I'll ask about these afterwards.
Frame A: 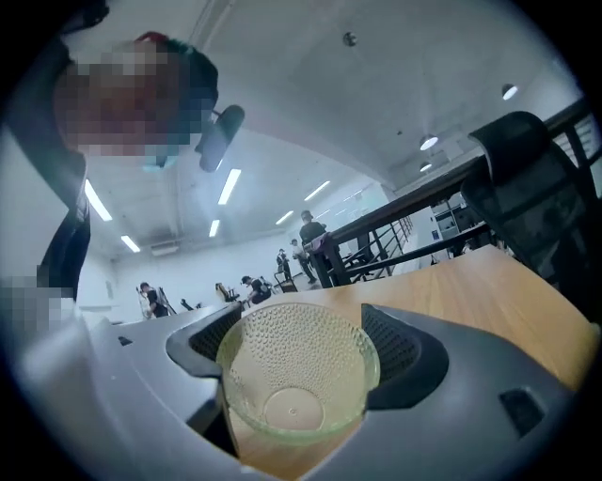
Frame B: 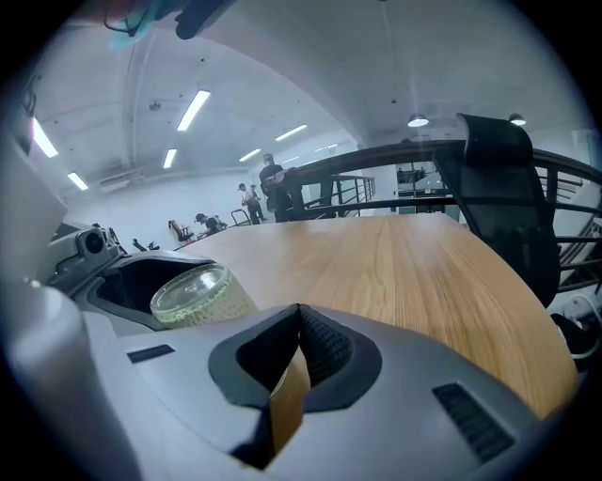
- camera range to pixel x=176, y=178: 13 feet
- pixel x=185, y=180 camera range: 14 feet
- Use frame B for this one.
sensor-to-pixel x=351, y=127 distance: 9 feet
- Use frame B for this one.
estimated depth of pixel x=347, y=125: 8 feet
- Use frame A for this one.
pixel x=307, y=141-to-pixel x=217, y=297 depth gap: 10 feet
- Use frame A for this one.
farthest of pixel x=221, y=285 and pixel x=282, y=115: pixel x=221, y=285
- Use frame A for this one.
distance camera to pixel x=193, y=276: 15 feet
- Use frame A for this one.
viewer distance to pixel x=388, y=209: 2 feet
